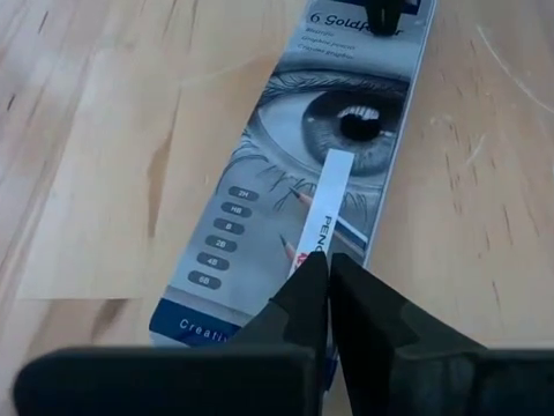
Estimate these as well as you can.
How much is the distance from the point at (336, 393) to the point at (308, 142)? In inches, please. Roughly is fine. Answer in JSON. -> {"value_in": 3}
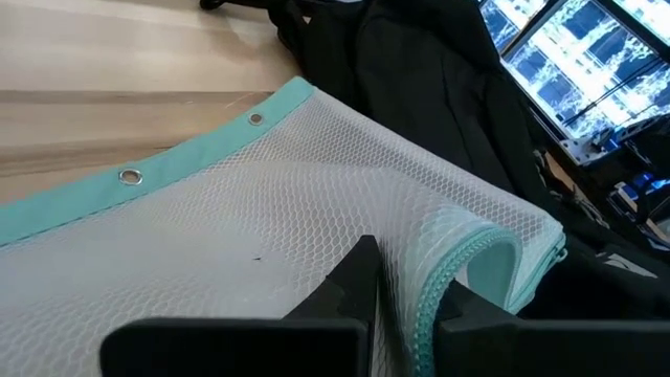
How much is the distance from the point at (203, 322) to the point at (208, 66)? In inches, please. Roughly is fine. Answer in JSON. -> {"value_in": 14}
